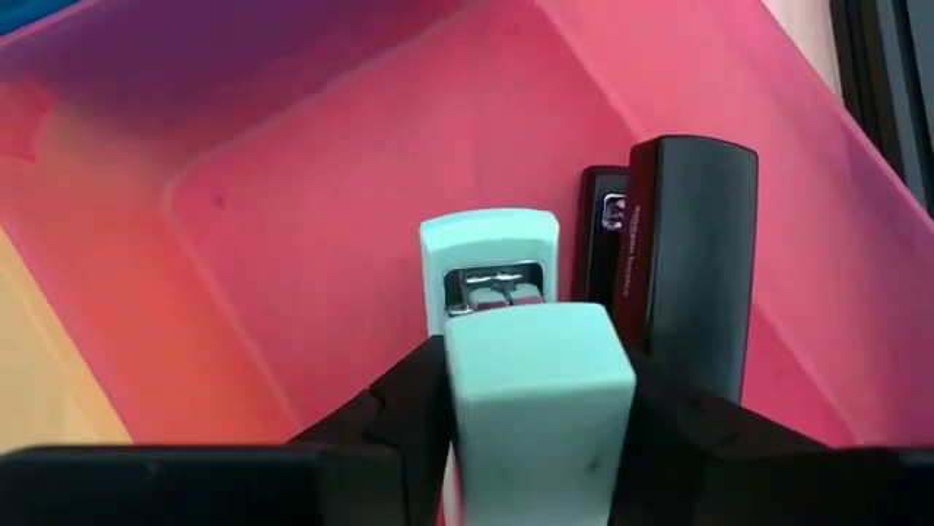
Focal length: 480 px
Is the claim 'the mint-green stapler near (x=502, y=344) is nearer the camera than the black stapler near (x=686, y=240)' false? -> no
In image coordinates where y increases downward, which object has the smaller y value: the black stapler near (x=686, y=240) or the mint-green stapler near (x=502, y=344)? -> the black stapler
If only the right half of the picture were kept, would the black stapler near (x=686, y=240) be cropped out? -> no
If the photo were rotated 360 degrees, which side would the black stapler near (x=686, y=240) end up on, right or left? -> right
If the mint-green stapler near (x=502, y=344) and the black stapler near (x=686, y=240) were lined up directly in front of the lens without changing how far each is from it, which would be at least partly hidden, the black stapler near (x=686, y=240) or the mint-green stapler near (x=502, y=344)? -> the black stapler
